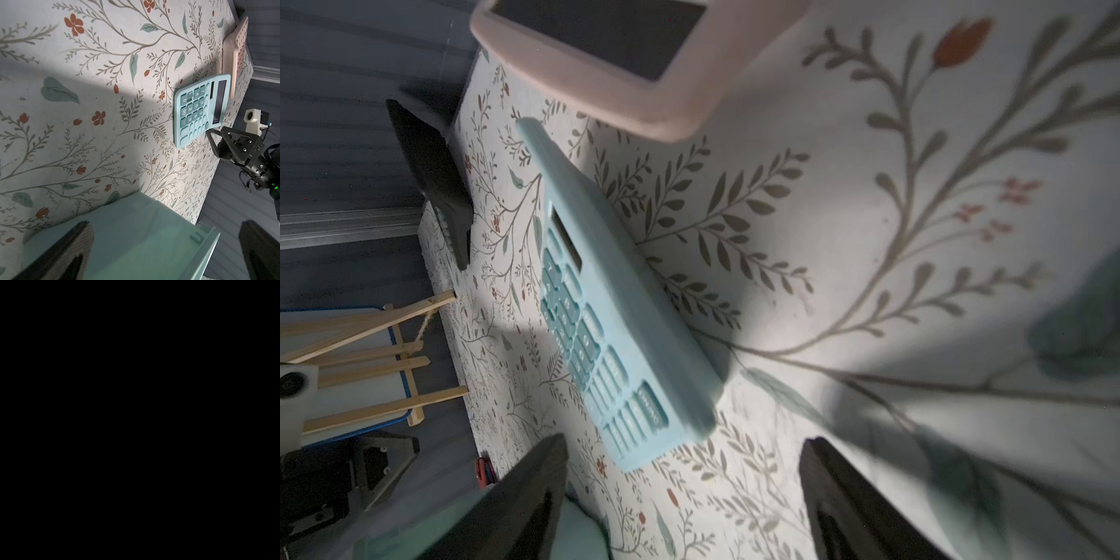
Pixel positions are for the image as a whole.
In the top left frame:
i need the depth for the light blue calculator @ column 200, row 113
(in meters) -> 0.309 m
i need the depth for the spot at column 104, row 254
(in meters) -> 0.162 m
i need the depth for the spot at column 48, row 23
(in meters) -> 0.129 m
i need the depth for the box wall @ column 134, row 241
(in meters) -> 0.178 m
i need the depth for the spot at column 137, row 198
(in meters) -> 0.259 m
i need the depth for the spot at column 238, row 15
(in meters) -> 0.354 m
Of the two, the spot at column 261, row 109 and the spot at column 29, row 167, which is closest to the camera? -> The spot at column 29, row 167
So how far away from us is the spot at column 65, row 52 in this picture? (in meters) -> 0.143 m
